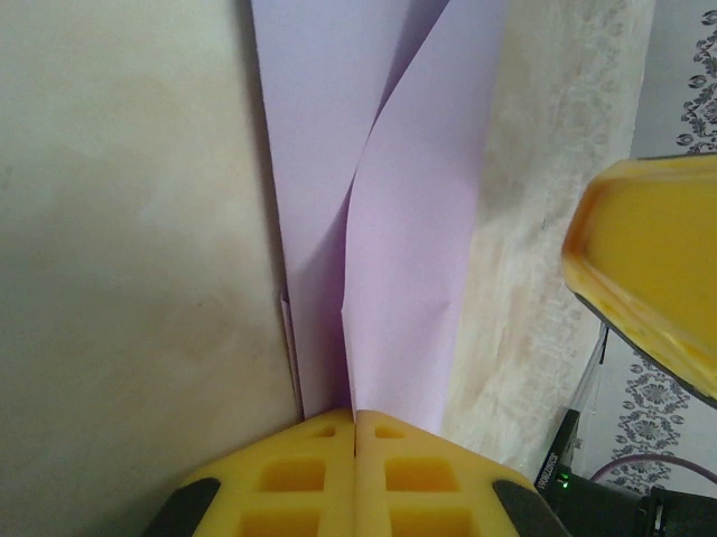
- What's the remaining forward stroke to the paper at (334,56)?
- ~14 mm.
- How far sideways must you move the gripper to be aligned with the paper at (334,56)?
- 4 mm to the left.
